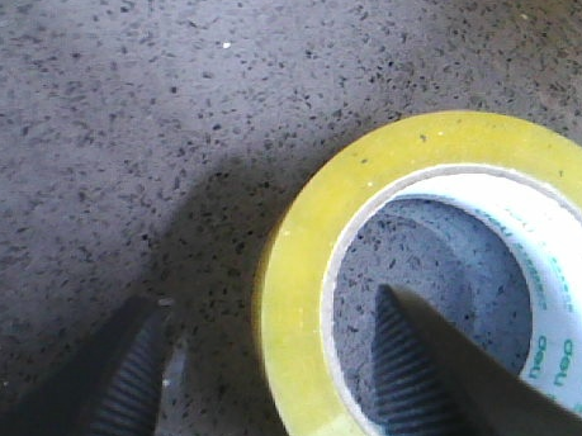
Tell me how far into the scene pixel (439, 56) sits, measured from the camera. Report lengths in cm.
21.8 cm

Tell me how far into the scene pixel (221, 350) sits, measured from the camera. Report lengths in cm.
19.9 cm

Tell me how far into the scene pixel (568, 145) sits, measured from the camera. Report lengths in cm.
17.1 cm

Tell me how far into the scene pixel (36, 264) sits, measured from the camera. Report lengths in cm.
19.4 cm

